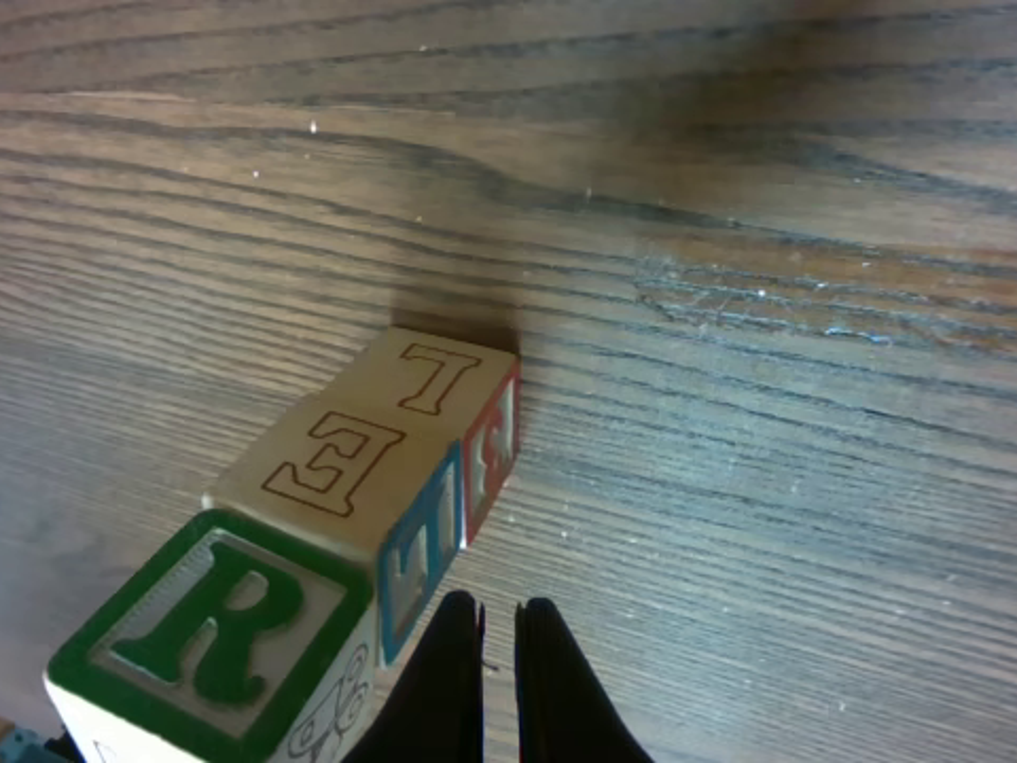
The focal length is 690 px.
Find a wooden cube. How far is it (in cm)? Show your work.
Pixel: (215, 668)
Endpoints: (73, 636), (373, 636)
Apparent size = 373 − 73 = 300 px
Actual size ≈ 3.7 cm
Depth = focal length × actual size / apparent size = 690 × 3.7 / 300 = 8.5 cm
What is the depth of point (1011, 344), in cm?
10.7
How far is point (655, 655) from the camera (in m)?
0.180
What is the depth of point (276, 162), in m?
0.138
